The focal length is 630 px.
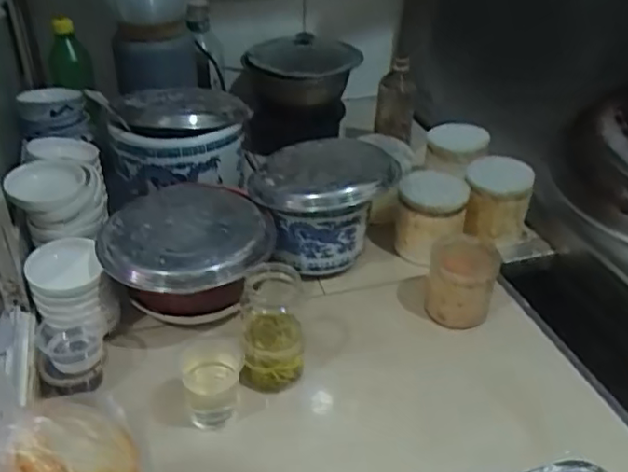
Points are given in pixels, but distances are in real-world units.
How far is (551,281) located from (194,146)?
20.75 inches

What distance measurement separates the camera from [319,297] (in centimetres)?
85.1

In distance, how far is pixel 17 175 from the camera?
0.743 metres

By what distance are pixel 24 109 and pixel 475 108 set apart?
0.838 meters

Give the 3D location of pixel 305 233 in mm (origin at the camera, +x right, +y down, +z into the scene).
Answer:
(-11, -3, 798)

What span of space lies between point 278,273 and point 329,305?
19.6 centimetres

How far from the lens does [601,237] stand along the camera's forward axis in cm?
100.5

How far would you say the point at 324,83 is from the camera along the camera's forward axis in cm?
103.1

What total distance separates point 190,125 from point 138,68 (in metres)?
0.211

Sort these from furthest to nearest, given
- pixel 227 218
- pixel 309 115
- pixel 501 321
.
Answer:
pixel 309 115
pixel 501 321
pixel 227 218

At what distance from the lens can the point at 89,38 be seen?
980mm

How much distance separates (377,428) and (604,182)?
63.6 cm

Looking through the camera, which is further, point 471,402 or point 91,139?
point 91,139

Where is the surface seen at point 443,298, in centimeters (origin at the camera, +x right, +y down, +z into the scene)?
(15.9, 7.7, 76.7)

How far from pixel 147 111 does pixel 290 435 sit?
44.6cm

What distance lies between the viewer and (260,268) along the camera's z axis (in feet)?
2.177

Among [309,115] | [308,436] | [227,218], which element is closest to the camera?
[308,436]

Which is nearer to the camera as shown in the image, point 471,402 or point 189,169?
point 471,402

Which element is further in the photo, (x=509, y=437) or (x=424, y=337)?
(x=424, y=337)

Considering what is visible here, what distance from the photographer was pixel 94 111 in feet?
2.876

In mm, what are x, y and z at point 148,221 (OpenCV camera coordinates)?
(-190, -17, 722)

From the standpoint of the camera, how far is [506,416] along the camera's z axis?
695 millimetres

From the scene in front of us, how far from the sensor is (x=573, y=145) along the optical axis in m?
1.123
